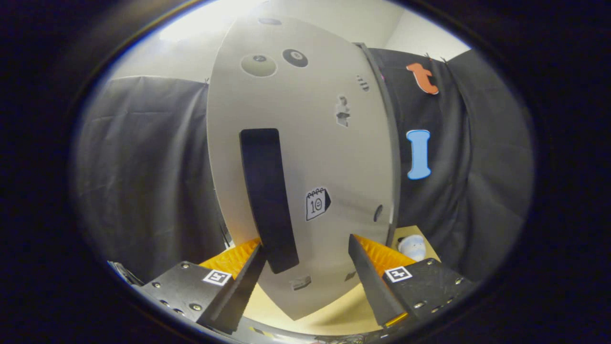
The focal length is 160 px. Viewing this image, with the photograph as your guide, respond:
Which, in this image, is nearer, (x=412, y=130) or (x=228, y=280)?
(x=228, y=280)

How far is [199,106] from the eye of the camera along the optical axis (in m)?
0.728

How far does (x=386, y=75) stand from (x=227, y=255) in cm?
94.9

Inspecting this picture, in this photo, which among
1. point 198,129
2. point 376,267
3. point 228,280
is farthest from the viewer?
point 198,129

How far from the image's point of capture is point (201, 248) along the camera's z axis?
0.725 meters

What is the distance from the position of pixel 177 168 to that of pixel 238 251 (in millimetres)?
871

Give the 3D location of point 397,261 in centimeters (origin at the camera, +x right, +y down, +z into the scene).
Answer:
(6.4, 6.9, 8.5)

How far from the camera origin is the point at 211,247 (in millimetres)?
779

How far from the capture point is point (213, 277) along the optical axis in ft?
0.197

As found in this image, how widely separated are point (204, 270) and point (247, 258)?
39 millimetres

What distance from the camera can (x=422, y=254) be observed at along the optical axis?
0.444 m

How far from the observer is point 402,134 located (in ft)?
2.133

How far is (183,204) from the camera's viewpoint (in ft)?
2.177

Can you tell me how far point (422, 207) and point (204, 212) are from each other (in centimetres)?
129.4

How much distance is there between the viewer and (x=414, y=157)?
66.7 centimetres

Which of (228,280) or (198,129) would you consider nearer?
(228,280)

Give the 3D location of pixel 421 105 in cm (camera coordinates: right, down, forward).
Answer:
(57.9, -43.1, 57.2)

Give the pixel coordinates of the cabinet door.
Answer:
(324,143)
